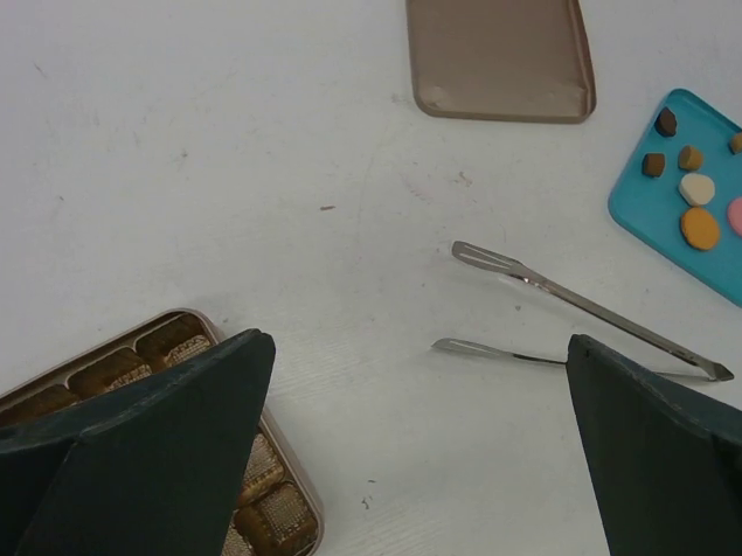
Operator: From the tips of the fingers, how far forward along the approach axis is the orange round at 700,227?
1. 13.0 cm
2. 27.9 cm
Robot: 2. 27.9 cm
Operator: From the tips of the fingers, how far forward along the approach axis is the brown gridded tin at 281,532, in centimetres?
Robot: 0.8 cm.
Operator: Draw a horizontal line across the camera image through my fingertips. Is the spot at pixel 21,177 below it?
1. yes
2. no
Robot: 2. no
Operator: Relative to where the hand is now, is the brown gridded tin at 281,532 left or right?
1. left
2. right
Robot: 1. left
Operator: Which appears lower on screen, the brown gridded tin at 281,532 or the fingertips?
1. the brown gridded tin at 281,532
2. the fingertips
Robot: 1. the brown gridded tin at 281,532
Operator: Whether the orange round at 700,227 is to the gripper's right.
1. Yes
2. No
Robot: 1. Yes
